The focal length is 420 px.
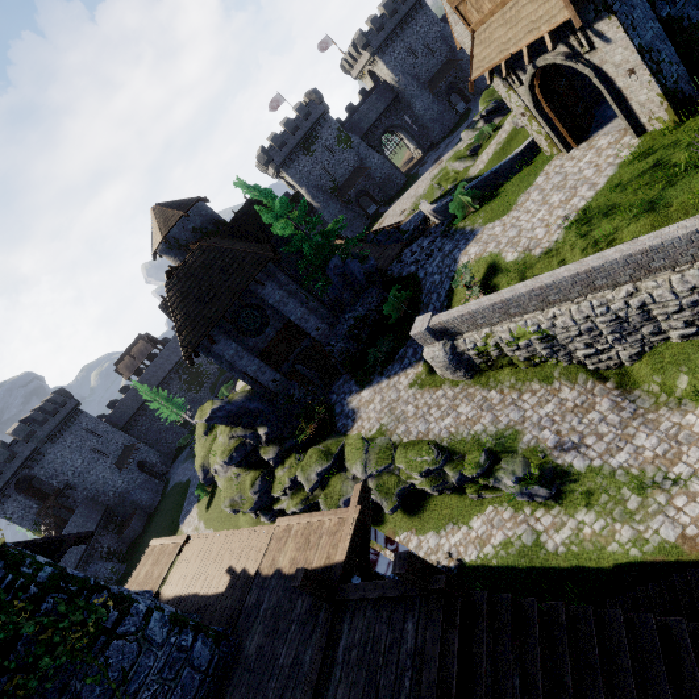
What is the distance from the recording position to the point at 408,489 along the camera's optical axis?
57.8ft

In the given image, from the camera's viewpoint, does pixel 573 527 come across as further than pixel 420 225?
No

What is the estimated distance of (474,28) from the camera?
47.8ft

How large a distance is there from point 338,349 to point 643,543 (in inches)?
647

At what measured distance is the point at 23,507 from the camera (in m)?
50.5

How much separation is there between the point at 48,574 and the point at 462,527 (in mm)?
12017

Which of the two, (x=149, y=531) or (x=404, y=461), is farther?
(x=149, y=531)

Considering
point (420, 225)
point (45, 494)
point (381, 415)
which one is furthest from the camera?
point (45, 494)

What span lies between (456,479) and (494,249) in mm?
9090

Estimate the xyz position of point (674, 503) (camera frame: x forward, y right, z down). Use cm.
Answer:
(1059, 832, 391)

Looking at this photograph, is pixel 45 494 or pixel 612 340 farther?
pixel 45 494

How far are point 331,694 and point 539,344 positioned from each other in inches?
445

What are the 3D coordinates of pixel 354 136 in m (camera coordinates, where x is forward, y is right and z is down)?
(56.45, 0.78, -29.59)

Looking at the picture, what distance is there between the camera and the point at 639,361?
503 inches

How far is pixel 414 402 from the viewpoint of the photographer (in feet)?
62.5

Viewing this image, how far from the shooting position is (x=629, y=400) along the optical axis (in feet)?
42.4

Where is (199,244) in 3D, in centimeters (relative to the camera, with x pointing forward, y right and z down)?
(2289, -806, -575)

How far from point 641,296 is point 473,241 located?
27.4ft

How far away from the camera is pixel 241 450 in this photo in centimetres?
2430

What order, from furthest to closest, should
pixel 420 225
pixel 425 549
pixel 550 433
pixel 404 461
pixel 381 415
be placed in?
pixel 420 225 > pixel 381 415 > pixel 404 461 > pixel 425 549 > pixel 550 433

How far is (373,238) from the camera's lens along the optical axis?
33.9m

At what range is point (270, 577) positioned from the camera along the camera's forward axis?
11863 millimetres

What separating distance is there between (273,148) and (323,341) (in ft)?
133
